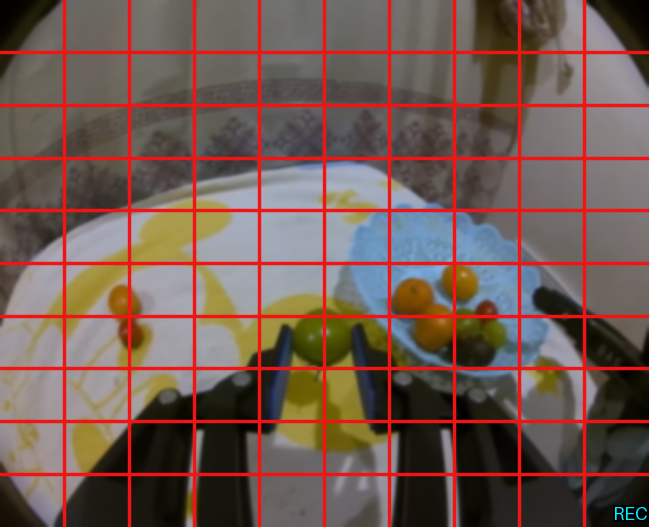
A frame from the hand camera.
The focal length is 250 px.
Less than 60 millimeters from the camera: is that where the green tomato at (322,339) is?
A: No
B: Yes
A
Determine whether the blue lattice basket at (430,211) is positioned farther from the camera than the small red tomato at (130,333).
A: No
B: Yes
B
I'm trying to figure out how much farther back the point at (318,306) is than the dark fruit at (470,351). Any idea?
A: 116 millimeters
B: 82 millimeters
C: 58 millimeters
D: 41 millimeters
B
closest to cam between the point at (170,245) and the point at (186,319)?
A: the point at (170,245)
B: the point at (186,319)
B
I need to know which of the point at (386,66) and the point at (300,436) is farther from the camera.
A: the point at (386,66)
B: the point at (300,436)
A
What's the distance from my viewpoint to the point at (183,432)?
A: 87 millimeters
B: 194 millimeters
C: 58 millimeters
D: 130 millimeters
C
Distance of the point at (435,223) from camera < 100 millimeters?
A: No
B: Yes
A
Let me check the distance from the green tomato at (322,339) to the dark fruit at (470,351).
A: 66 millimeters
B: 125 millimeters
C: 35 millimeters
B
